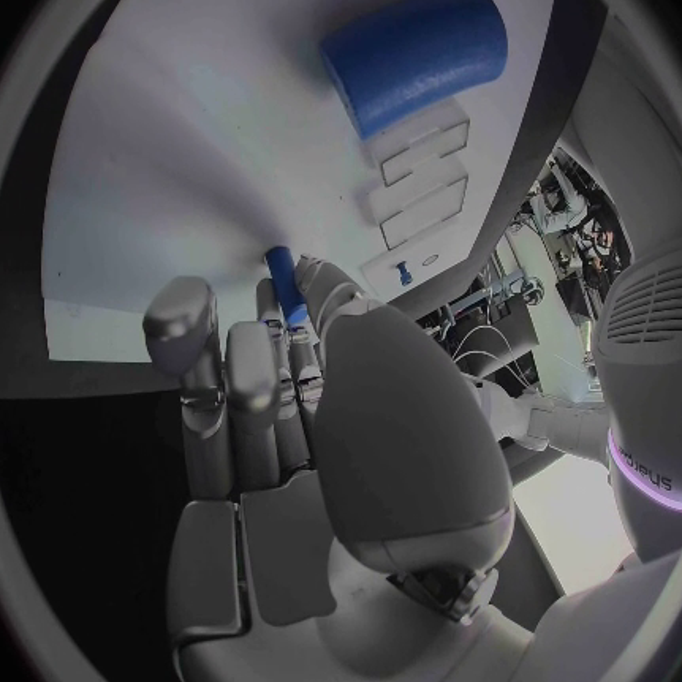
Measure the straight-line distance from the spot at pixel column 502, row 147 to the spot at pixel column 522, row 233. Measure in centimetres. Number only.
334.1
Measure the straight-line distance from the spot at pixel column 492, row 166 to the spot at pixel column 488, row 233. Measure in centimetres. Number only.
16.1
Measure the straight-line distance from the spot at pixel column 291, row 304 to the spot at pixel column 219, row 288. Measure in centimetres. Number only.
5.7
How far from the camera would you say the spot at pixel column 291, row 304 is? Measure in centimetres. Number only.
11.6
Camera-to-spot at pixel column 502, row 147 range? Measure in centimetres. Number only.
11.2
Compute the depth of the spot at pixel column 492, row 166 in camera coordinates. Measure in centimetres. Number only.
13.0
How far away does the spot at pixel column 219, row 288 sit from the point where this was shot? Measure in centimetres. Number only.
12.8
